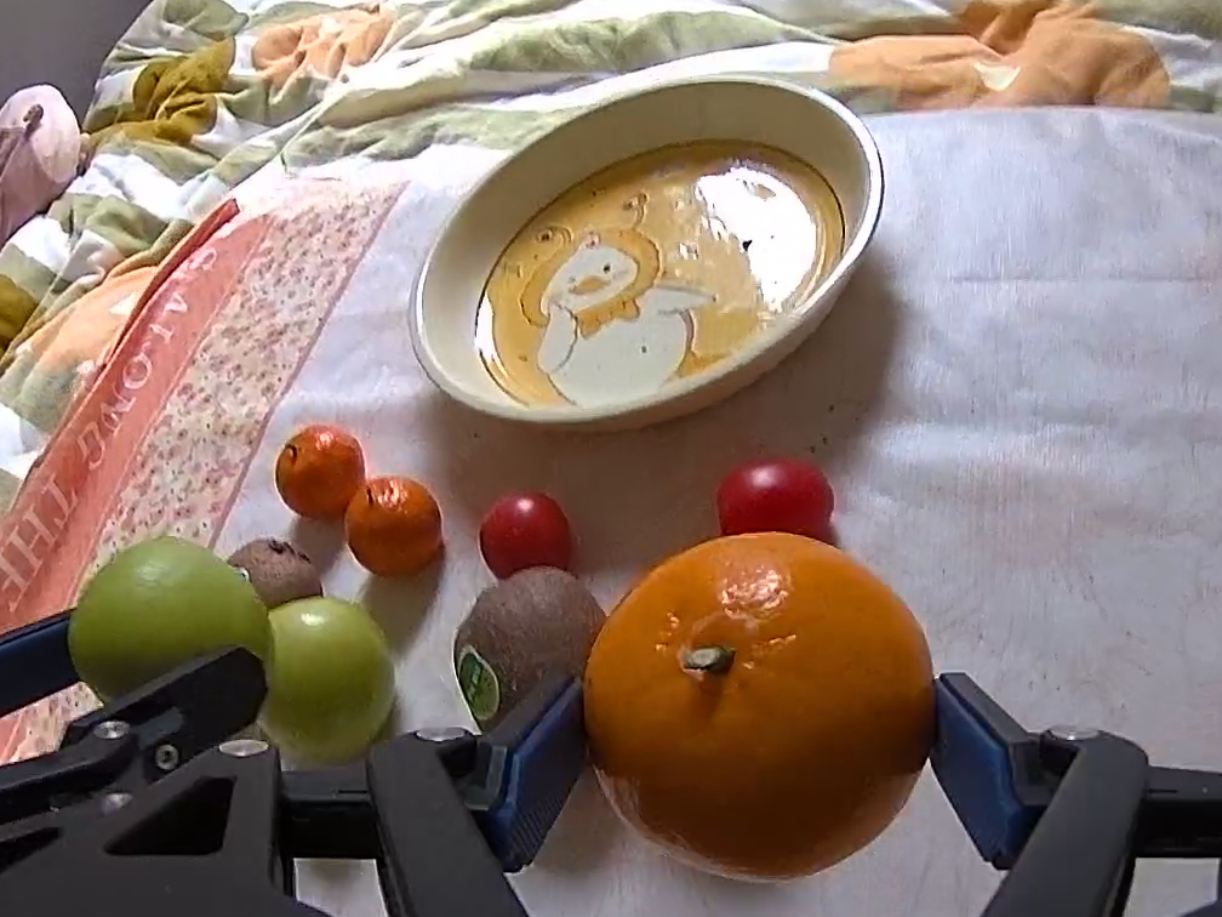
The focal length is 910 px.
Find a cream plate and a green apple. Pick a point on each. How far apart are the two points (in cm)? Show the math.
Cream plate: pixel (652, 254), depth ≈ 37.7 cm
Green apple: pixel (167, 603), depth ≈ 16.5 cm
Gap in the image plane ≈ 14.9 cm
Depth gap = 37.7 - 16.5 = 21.2 cm
Distance = √(gap in the image plane² + depth gap²) = √(14.9² + 21.2²) = 25.9 cm
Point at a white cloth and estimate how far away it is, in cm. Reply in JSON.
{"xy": [1077, 385], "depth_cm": 29.4}
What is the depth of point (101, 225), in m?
0.924
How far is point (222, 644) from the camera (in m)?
0.172
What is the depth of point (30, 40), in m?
1.020
